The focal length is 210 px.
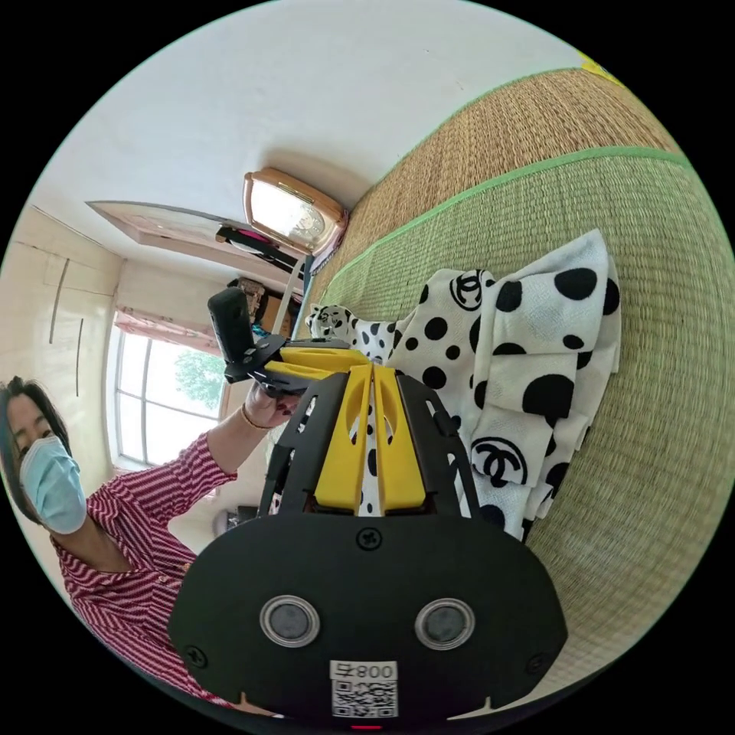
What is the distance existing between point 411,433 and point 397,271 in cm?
24.3

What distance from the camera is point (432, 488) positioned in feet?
0.202

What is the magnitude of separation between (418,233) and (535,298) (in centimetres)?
21.4

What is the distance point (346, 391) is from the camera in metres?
0.100

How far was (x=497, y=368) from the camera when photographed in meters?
0.110

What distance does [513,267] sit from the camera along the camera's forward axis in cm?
12.5

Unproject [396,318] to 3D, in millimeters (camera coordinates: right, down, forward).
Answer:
(33, -64, 246)

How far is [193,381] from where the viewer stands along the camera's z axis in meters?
2.322

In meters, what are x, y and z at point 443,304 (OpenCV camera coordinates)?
(0.059, -0.054, 0.158)

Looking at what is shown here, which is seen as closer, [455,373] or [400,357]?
[455,373]

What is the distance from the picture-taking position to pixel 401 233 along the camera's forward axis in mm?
274

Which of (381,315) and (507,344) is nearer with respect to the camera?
(507,344)

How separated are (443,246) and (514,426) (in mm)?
185

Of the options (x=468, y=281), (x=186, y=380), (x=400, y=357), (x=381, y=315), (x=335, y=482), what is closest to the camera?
(x=335, y=482)

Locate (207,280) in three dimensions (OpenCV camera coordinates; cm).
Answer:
(-191.7, -110.0, 198.5)

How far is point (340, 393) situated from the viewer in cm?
9.7

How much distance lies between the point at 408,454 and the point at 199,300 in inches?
115.01

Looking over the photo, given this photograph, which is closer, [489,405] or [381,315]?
[489,405]

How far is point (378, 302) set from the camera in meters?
0.291

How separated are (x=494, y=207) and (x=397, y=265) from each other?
149 millimetres

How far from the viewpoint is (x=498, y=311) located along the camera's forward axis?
10.3 cm

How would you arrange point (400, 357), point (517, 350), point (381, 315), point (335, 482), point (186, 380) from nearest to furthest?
point (335, 482) < point (517, 350) < point (400, 357) < point (381, 315) < point (186, 380)

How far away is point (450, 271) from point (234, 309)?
0.209m
